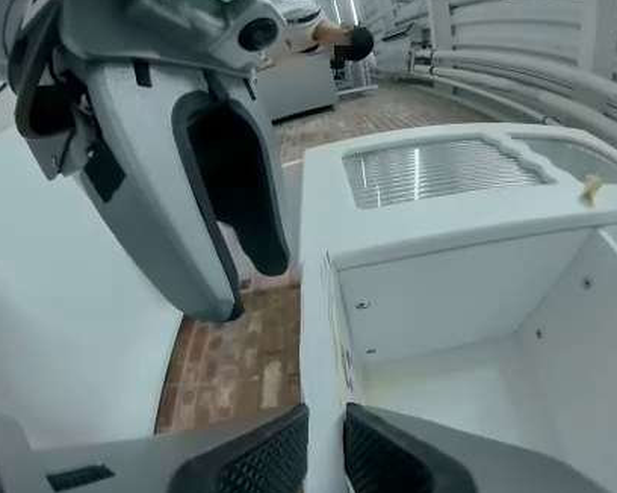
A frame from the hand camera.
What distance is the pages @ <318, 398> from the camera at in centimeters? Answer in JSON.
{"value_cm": 9.7}
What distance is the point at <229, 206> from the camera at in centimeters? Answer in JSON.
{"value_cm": 13.2}
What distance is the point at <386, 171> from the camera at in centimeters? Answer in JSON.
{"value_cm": 28.8}
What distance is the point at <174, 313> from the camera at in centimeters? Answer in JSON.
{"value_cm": 55.5}
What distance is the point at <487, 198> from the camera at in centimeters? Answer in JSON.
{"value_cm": 18.2}
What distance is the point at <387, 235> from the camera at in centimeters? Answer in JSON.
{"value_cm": 18.1}
